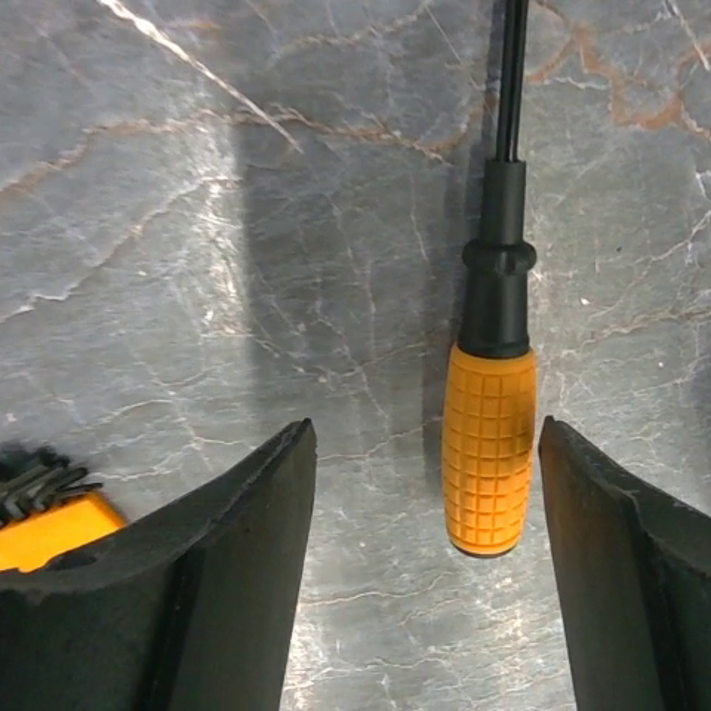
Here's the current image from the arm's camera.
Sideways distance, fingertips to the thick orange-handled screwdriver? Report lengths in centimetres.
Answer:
Right 1.4cm.
